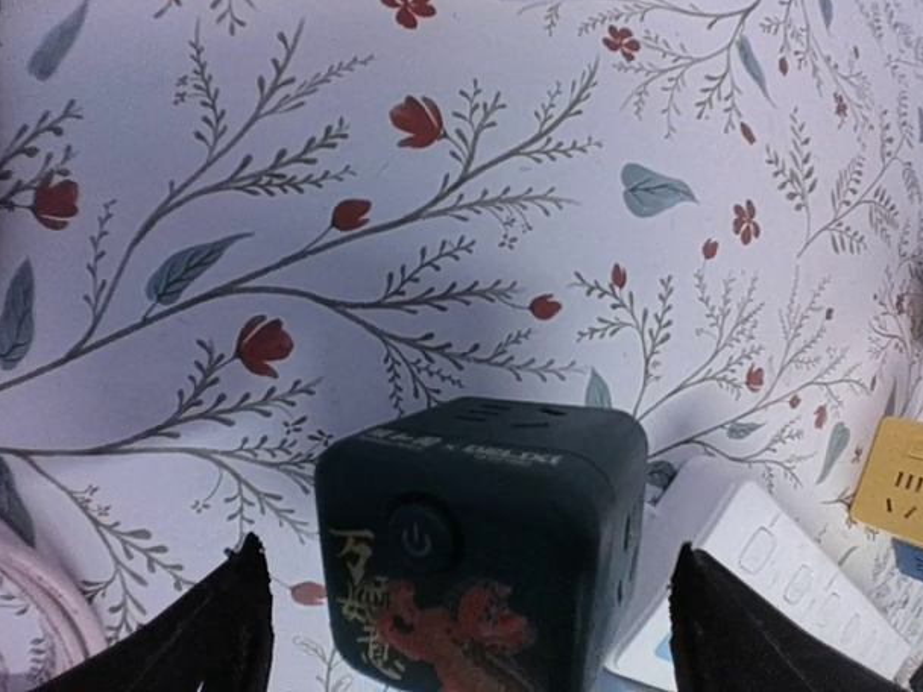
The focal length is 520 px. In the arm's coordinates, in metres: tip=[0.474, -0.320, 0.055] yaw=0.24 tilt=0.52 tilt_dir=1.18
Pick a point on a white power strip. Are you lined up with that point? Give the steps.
White power strip: pixel (711, 509)
Going straight down, the gripper lands at: (471, 582)
Gap right in the image ≈ 0.085 m
Gap up in the image ≈ -0.009 m (measured parallel to the ground, though from here the point appears above the landing spot)
Image right, in the arm's axes = (cos(yaw), sin(yaw)) = (cos(0.24), sin(0.24)) = (0.971, 0.238)
Image up, in the arm's axes = (-sin(yaw), cos(yaw)) = (-0.238, 0.971)
Move = gap right × image right + gap up × image up = 0.085 × (0.971, 0.238) + (-0.009) × (-0.238, 0.971) = (0.085, 0.011) m
Goal = tip + move = (0.474, -0.320) + (0.085, 0.011) = (0.559, -0.309) m
Distance to move = √(0.085² + 0.011²) = 0.086 m
Lined up (within 0.02 m)? 0.086 ≥ 0.02, so no
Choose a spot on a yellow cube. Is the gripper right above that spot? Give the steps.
Yellow cube: pixel (907, 495)
Going straight down, the gripper lands at: (471, 582)
Gap right in the image ≈ 0.233 m
Gap up in the image ≈ -0.040 m (measured parallel to the ground, though from here the point appears above the landing spot)
Image right, in the arm's axes = (cos(yaw), sin(yaw)) = (cos(0.24), sin(0.24)) = (0.971, 0.238)
Image up, in the arm's axes = (-sin(yaw), cos(yaw)) = (-0.238, 0.971)
Move = gap right × image right + gap up × image up = 0.233 × (0.971, 0.238) + (-0.040) × (-0.238, 0.971) = (0.236, 0.017) m
Goal = tip + move = (0.474, -0.320) + (0.236, 0.017) = (0.710, -0.303) m
Distance to move = √(0.236² + 0.017²) = 0.237 m
Lined up (within 0.02 m)? 0.237 ≥ 0.02, so no
